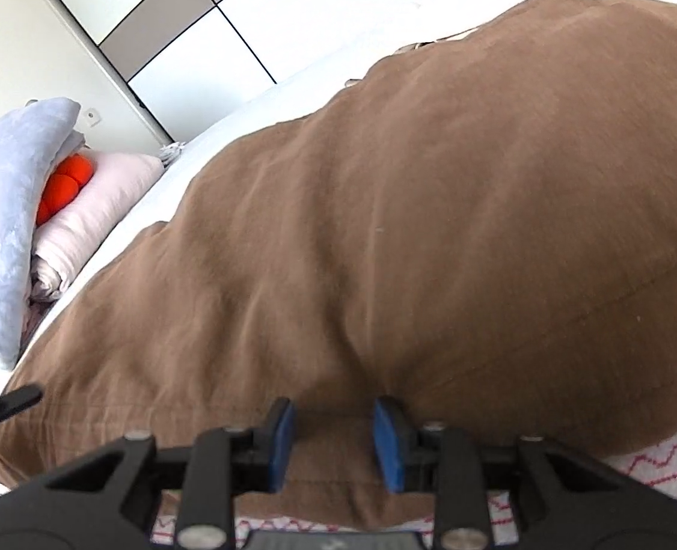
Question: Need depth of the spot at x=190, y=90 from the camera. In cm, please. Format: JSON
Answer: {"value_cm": 214.0}

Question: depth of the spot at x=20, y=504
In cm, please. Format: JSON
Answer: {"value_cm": 5.4}

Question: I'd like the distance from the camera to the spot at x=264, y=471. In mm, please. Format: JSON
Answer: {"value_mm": 88}

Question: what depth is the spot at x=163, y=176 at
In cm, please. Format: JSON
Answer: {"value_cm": 126.7}

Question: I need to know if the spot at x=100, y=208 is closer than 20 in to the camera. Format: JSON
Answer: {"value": false}

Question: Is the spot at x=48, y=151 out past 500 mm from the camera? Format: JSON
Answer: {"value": true}

